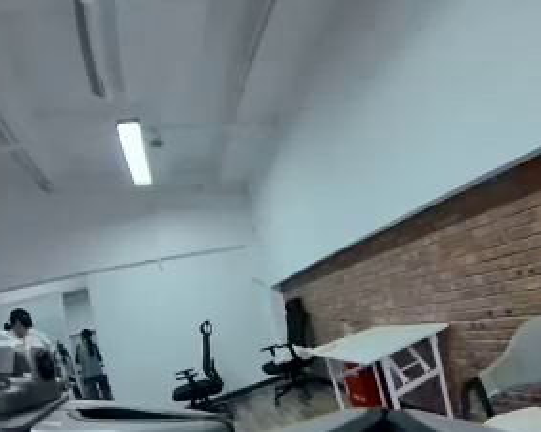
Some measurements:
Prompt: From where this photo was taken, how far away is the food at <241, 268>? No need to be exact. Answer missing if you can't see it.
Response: missing

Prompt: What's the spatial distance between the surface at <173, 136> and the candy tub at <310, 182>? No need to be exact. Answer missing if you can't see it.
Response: missing

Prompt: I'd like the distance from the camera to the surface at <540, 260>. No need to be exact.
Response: 83 centimetres

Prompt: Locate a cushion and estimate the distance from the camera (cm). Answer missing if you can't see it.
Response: <540, 429>, 49 centimetres

